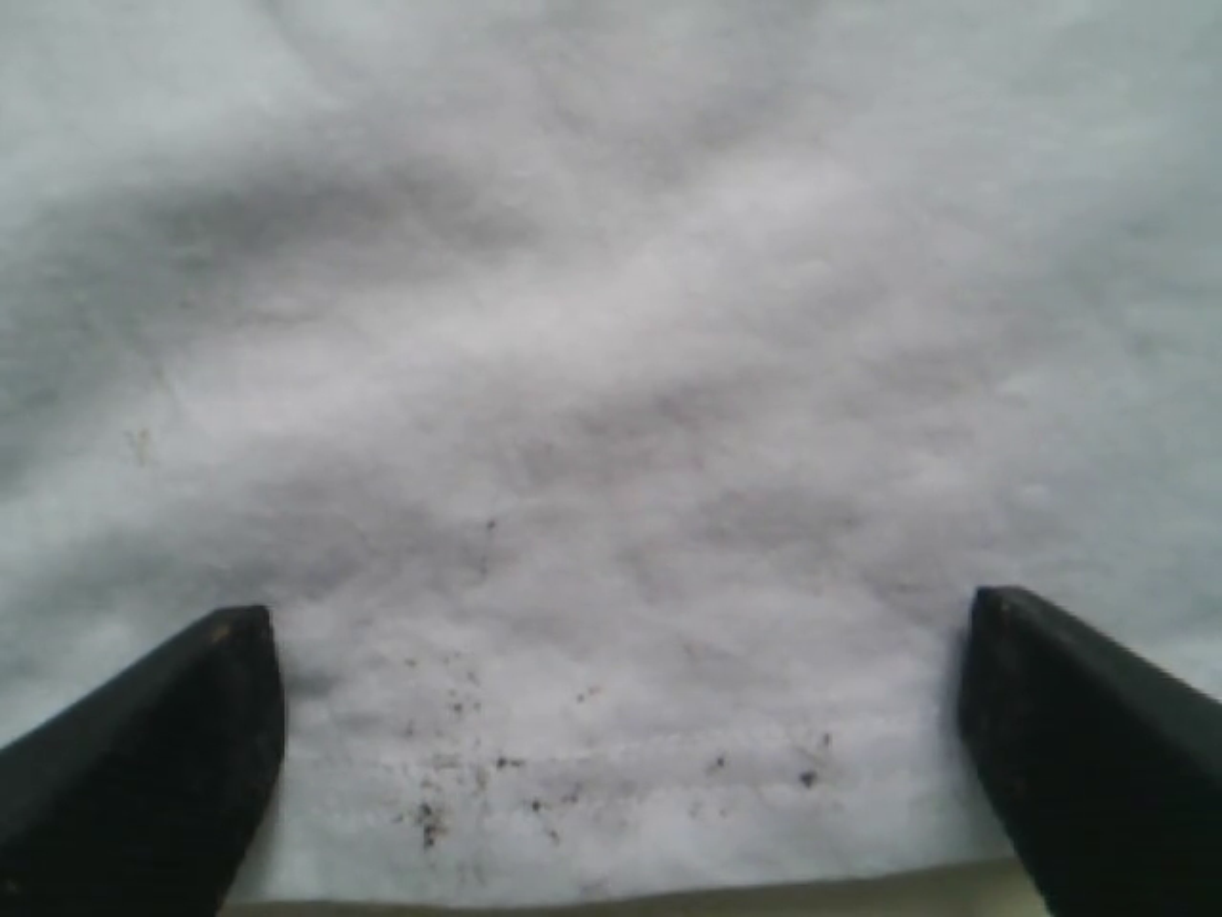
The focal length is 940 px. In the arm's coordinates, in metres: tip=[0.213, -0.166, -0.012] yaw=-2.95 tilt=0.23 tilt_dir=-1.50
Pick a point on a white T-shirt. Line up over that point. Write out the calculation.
White T-shirt: pixel (613, 346)
Where the gripper would land: (619, 654)
Gap right in the picture ≈ 0.000 m
Gap up in the picture ≈ 0.041 m
Picture right, in the arm's axes = (cos(yaw), sin(yaw)) = (cos(-2.95), sin(-2.95)) = (-0.982, -0.190)
Picture up, in the arm's axes = (-sin(yaw), cos(yaw)) = (0.190, -0.982)
Move = gap right × picture right + gap up × picture up = 0.000 × (-0.982, -0.190) + 0.041 × (0.190, -0.982) = (0.008, -0.040) m
Goal = tip + move = (0.213, -0.166) + (0.008, -0.040) = (0.221, -0.206) m
Distance to move = √(0.008² + (-0.040)²) = 0.041 m
Already lined up (within 0.02 m)? 0.041 ≥ 0.02, so no
